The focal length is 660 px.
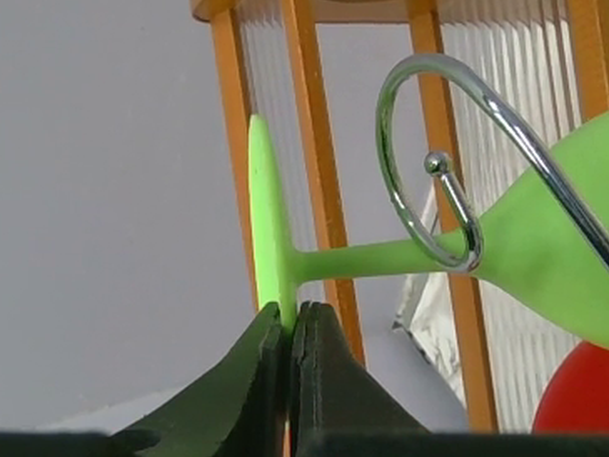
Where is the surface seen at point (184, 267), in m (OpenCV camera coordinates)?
(-0.112, 0.037, 0.617)

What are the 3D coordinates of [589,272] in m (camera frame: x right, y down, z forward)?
(0.068, 0.011, 0.153)

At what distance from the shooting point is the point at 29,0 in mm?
417

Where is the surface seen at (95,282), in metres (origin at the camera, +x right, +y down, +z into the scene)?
(-0.183, 0.048, 0.582)

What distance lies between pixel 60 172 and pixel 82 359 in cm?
21.4

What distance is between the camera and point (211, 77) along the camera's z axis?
1.655 ft

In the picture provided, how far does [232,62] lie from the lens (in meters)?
0.355

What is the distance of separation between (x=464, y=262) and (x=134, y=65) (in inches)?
14.81

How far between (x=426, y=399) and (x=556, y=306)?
622mm

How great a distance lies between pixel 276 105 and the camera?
0.337 m

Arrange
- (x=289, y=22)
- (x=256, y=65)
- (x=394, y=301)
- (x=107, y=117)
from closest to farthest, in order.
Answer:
(x=289, y=22) → (x=256, y=65) → (x=107, y=117) → (x=394, y=301)

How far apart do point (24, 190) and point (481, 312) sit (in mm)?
343

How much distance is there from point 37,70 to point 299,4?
0.243 m

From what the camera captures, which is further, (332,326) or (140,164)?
(140,164)

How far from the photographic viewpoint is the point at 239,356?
0.108 m

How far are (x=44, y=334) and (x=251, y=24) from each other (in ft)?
1.243

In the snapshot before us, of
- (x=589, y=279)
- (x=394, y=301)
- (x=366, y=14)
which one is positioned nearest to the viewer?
(x=589, y=279)

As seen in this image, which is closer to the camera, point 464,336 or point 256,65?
point 256,65

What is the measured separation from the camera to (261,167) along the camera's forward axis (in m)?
0.160

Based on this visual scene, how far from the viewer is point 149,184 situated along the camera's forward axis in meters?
0.542

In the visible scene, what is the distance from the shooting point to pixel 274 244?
0.484 ft

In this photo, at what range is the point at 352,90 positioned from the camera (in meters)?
0.563

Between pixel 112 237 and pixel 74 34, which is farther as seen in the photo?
pixel 112 237
